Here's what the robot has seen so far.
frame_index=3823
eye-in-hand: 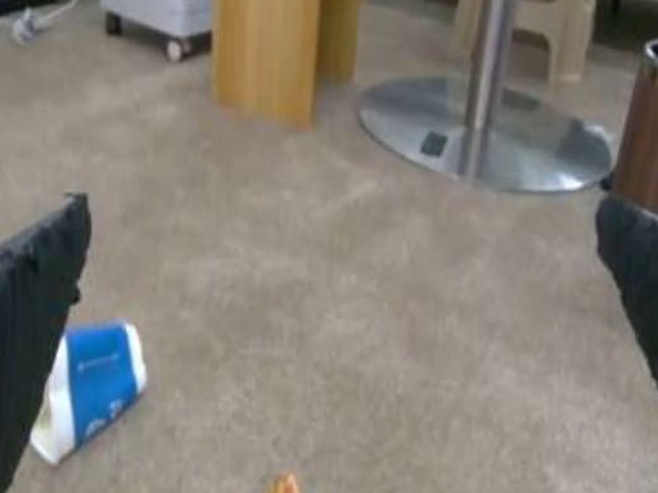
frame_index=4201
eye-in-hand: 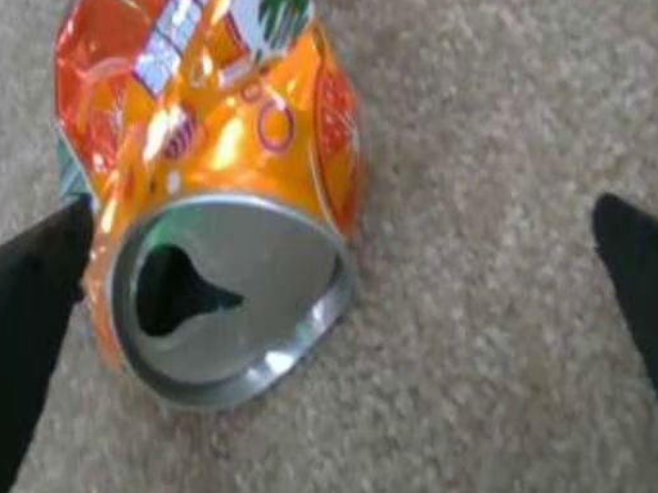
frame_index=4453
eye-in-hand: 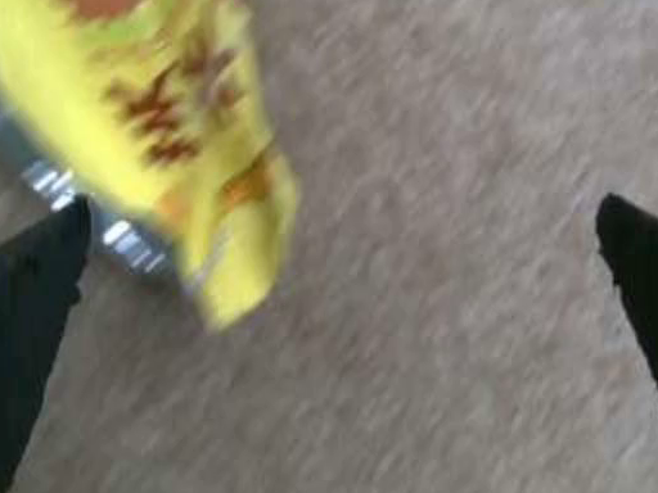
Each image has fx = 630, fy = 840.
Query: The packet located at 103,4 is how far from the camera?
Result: Relative to the camera, the packet located at 103,4 sits at a depth of 12.1 centimetres.
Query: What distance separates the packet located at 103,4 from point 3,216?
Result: The distance separating the packet located at 103,4 and point 3,216 is roughly 3.9 centimetres.
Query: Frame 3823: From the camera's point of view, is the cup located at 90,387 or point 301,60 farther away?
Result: Comparing the cup located at 90,387 and point 301,60, the more distant object is point 301,60.
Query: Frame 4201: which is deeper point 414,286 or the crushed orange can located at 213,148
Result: As for point 414,286 and the crushed orange can located at 213,148, the farther away is point 414,286.
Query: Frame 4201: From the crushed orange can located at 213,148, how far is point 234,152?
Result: As the crow flies, the crushed orange can located at 213,148 to point 234,152 is 0.4 centimetres.
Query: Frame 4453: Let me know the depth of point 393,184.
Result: The estimated depth of point 393,184 from the camera is 15.6 centimetres.
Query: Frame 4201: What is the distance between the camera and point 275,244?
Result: The camera is separated from point 275,244 by 13.3 centimetres.
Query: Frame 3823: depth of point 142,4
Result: The camera's distance to point 142,4 comes out to 156.6 centimetres.
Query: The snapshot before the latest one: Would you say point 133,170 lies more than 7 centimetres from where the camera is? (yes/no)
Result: yes
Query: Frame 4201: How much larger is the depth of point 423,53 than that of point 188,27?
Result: Along the optical axis, point 423,53 is offset behind point 188,27 by 2.5 centimetres.
